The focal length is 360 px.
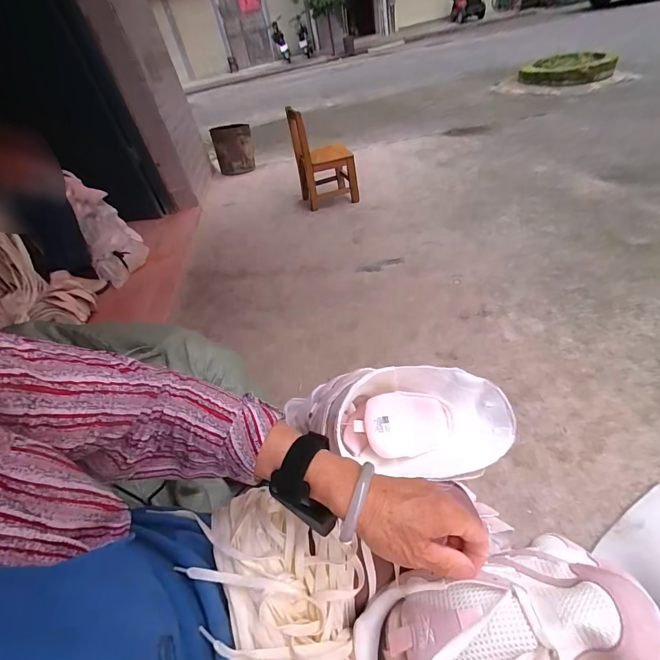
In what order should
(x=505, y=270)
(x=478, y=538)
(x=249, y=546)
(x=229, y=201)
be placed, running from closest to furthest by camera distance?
(x=478, y=538) → (x=249, y=546) → (x=505, y=270) → (x=229, y=201)

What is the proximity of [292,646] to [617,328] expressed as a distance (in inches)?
47.93

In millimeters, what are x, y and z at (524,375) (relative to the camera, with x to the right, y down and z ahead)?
(538, 127, 987)

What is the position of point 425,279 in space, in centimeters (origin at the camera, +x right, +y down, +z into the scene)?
(36.5, -19.5, 136.3)

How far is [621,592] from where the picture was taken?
289 millimetres

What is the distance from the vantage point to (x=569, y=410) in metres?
0.883

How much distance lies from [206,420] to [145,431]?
0.049 metres

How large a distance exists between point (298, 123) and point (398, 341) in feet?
4.322

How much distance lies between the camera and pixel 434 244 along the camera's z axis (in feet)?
5.198

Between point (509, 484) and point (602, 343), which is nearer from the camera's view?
point (509, 484)

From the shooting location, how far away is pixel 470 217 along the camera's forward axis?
162.7 centimetres

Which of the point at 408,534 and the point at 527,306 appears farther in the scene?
the point at 527,306

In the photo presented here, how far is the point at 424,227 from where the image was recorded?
1754mm

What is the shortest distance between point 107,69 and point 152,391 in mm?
2243

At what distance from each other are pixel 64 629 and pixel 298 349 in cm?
101.5

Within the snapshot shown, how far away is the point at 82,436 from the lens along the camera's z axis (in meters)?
0.252

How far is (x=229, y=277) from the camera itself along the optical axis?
1579mm

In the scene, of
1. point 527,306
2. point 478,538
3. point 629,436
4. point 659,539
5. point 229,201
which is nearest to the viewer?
point 478,538

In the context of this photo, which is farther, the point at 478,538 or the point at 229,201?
the point at 229,201

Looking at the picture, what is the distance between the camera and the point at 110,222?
159.5 centimetres

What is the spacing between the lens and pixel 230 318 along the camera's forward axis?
1.290m

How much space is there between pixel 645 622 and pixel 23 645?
0.407 meters

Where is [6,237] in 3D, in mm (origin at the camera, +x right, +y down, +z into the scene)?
(-1299, -373, 1431)
